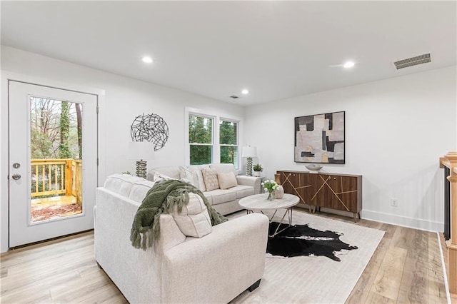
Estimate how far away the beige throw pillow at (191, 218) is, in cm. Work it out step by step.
Edges: (188, 193), (209, 233)
True size ≈ 29.5 cm
Size in the image = √((209 − 188)² + (233 − 193)²) = 45 px
Focal length ≈ 210 px
Depth = focal length × true size / size in the image = 210 × 29.5 / 45 = 137.7 cm
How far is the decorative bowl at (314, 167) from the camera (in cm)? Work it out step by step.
Edges: (305, 166), (322, 167)
True size ≈ 34.7 cm
Size in the image = √((322 − 305)² + (167 − 166)²) = 17 px
Depth = focal length × true size / size in the image = 210 × 34.7 / 17 = 428.6 cm
